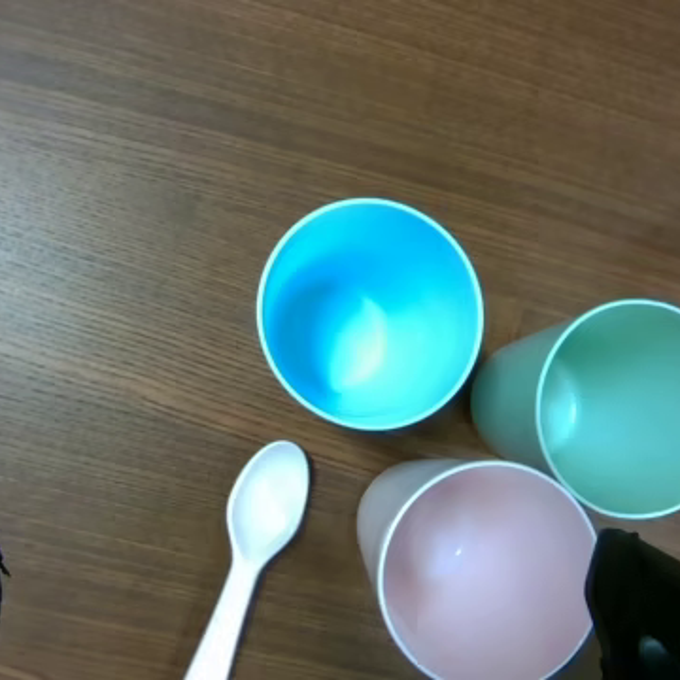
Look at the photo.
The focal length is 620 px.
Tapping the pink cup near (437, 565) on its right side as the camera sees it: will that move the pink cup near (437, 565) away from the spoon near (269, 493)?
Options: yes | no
no
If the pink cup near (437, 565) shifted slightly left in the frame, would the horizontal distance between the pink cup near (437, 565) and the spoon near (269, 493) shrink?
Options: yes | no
yes
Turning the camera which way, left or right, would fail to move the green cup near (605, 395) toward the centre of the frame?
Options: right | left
left
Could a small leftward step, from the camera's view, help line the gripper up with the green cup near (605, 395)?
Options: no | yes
no
